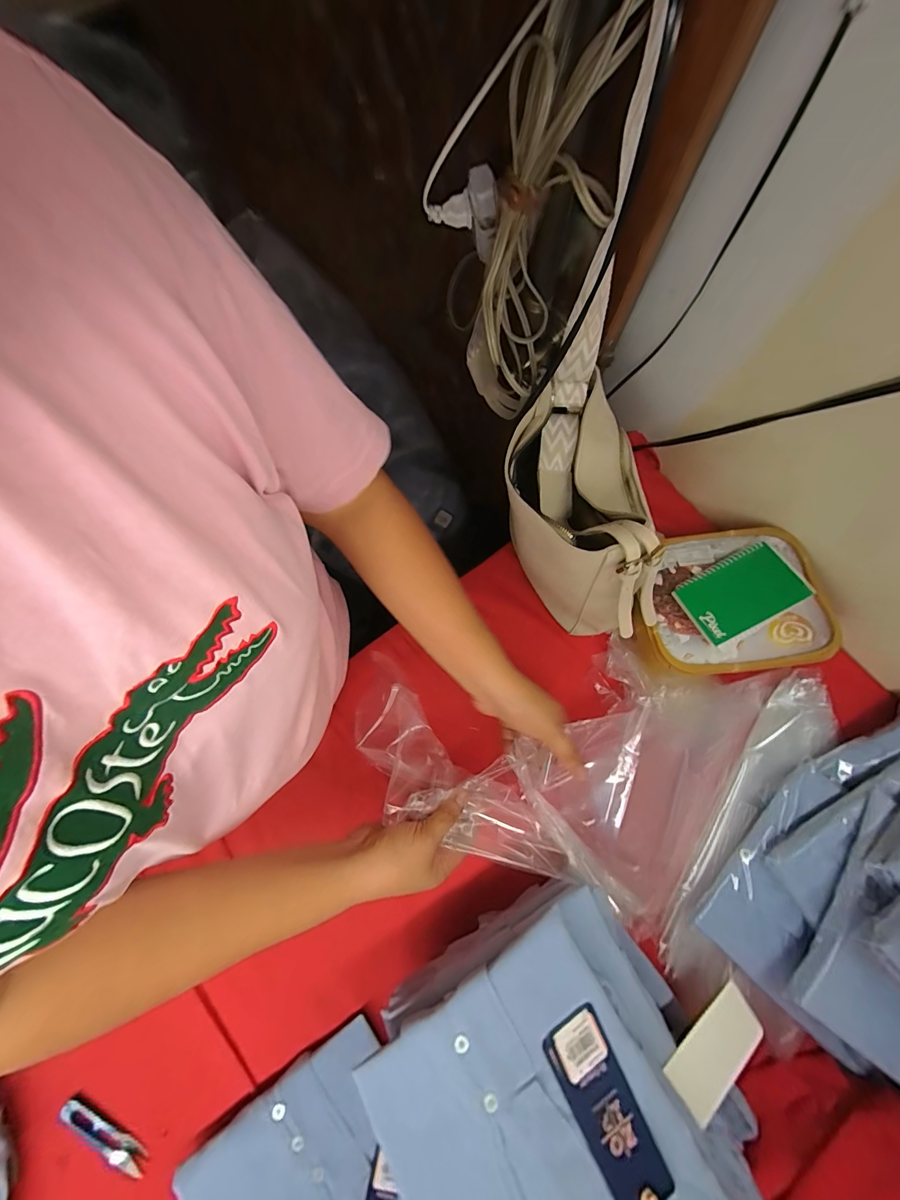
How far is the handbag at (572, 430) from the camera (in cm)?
46.3
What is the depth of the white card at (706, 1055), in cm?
36.2
